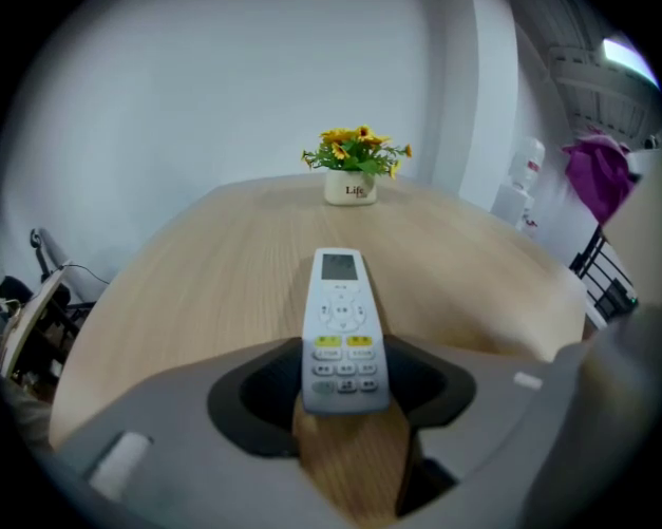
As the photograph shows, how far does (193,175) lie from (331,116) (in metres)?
0.721

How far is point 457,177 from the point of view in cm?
65.6

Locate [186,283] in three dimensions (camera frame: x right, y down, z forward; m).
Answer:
(-0.164, 0.023, 0.143)

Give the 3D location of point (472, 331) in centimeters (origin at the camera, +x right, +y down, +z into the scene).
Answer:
(11.6, 5.6, 10.1)

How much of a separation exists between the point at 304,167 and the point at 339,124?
0.266 meters

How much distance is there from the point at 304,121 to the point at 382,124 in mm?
385

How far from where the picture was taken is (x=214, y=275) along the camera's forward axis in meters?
0.156

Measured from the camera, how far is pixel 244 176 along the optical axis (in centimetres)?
65.3

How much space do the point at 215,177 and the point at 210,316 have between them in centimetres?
82.5

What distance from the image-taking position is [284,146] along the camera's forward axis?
2.004ft

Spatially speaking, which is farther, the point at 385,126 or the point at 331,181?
the point at 385,126

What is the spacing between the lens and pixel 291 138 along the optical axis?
596 millimetres

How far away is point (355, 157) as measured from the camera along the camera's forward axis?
0.894ft

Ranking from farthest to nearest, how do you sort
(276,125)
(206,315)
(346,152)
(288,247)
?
(276,125), (346,152), (288,247), (206,315)

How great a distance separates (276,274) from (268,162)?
28.58 inches

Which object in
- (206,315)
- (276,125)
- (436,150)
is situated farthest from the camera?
(436,150)

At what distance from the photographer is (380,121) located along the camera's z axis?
0.602 m

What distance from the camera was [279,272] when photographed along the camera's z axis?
6.35 inches

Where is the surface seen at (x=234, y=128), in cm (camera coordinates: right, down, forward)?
(-42.7, -60.1, 50.3)

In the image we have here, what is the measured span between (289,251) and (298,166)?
67.2cm

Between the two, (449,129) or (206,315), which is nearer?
(206,315)

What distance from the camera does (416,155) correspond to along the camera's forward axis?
731 millimetres

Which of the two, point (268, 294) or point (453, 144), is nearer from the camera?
point (268, 294)
